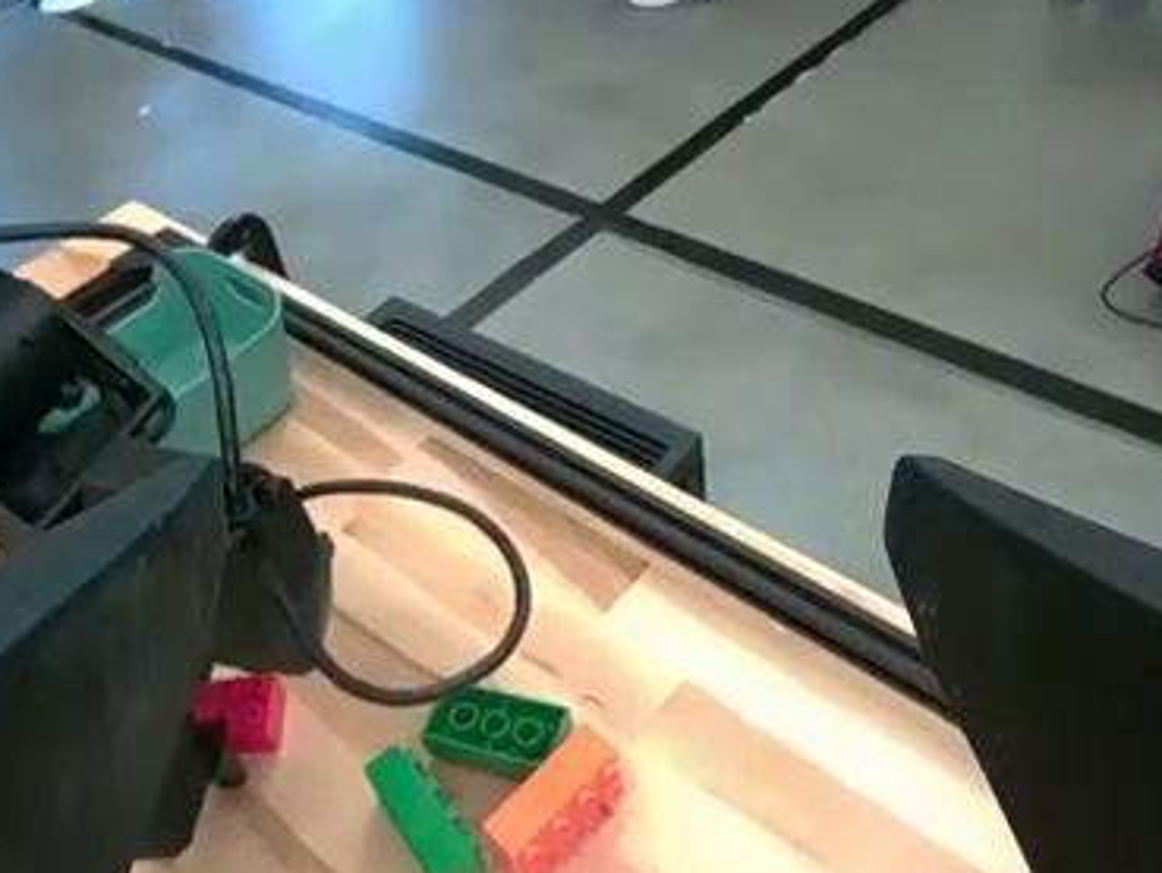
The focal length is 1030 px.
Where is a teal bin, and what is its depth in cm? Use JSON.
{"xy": [155, 332], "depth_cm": 74.4}
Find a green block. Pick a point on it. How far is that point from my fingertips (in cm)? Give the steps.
Where the fingertips would meet: pixel (583, 510), depth ≈ 10.9 cm
Green block: pixel (499, 732), depth ≈ 47.1 cm
Ahead = object depth − fingertip depth = 47.1 − 10.9 = 36.2 cm
Right of the fingertips ≈ -0.4 cm
Down from the fingertips ≈ 16.4 cm
Total distance = √(ahead² + right² + down²) = √(36.2² + (-0.4)² + 16.4²) = 39.7 cm
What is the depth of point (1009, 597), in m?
0.087
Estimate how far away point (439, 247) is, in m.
2.326
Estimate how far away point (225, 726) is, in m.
0.469
